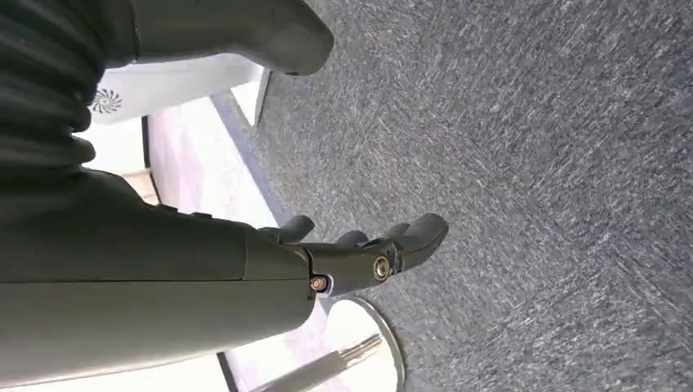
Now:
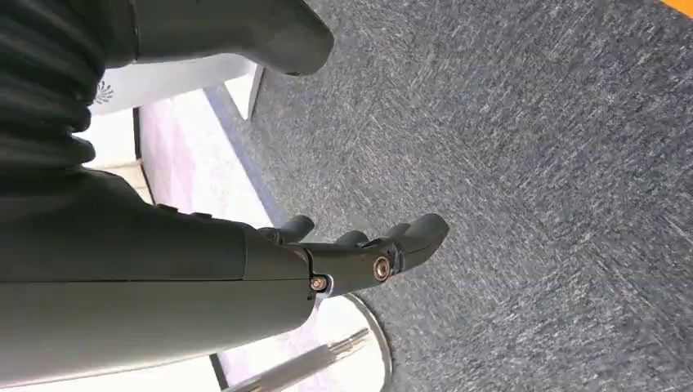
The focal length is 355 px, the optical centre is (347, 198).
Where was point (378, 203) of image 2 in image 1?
[387, 207]
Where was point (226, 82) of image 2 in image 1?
[233, 89]
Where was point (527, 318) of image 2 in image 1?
[544, 322]
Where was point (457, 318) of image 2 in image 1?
[470, 322]
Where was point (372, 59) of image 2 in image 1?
[378, 61]
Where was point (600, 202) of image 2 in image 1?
[618, 201]
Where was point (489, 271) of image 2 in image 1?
[503, 274]
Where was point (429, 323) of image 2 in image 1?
[442, 328]
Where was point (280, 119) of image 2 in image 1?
[287, 124]
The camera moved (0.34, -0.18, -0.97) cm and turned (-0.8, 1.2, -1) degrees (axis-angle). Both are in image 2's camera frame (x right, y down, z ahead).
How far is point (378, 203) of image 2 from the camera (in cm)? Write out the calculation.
Match in image 1: (387, 207)
Lens distortion: small
With the camera's turn undone = (387, 207) rotated by (0.8, -1.2, 1) degrees = (379, 203)
Disparity in x = 379 - 378 = 1 px, too small to triangulate
Estimated depth ~ 93.8 cm
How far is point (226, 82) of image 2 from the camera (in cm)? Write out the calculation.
Match in image 1: (233, 89)
Lens distortion: small
With the camera's turn undone = (233, 89) rotated by (0.8, -1.2, 1) degrees = (226, 81)
Disparity in y = 81 - 82 = -1 px, too small to triangulate
Estimated depth ~ 156.0 cm
